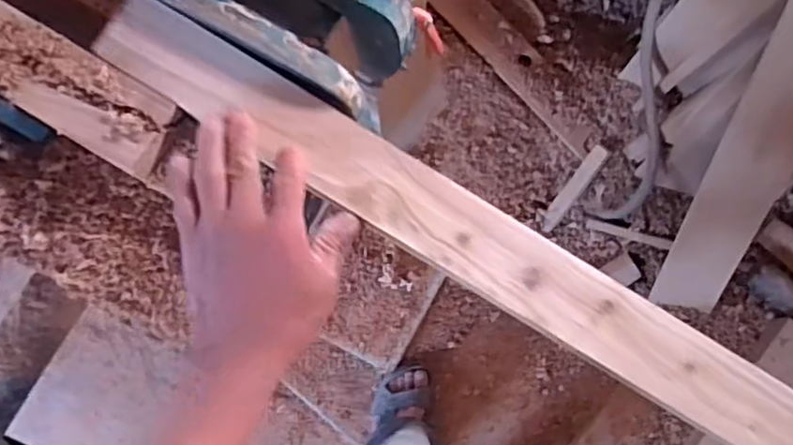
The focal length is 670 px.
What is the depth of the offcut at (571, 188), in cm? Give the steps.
Edges: (605, 147), (542, 231)
Physical span ~ 20.7 cm
Apparent span = sqrt((605 - 542)**2 + (231 - 147)**2) = 105 px
Depth = focal length * physical span / apparent span = 670 * 20.7 / 105 = 132.1 cm
